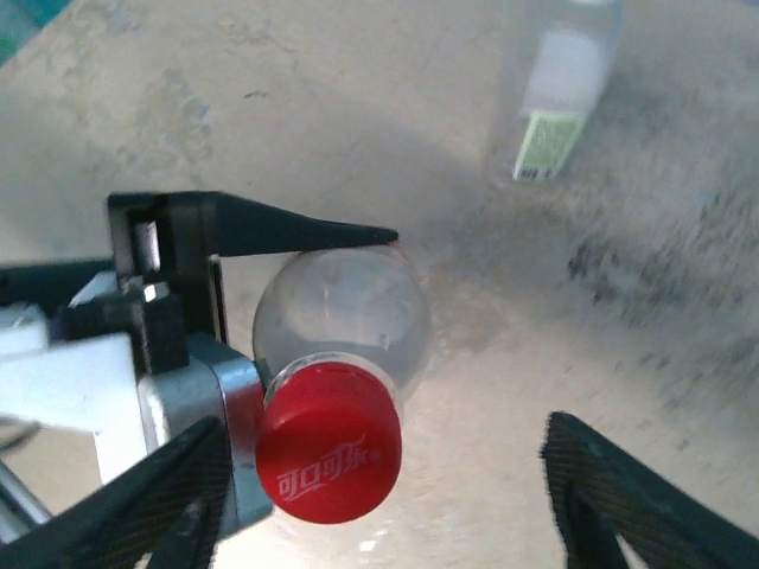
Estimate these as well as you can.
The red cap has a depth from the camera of 9.1 centimeters.
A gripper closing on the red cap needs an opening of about 2.8 centimeters.
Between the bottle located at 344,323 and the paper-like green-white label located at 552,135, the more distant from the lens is the paper-like green-white label.
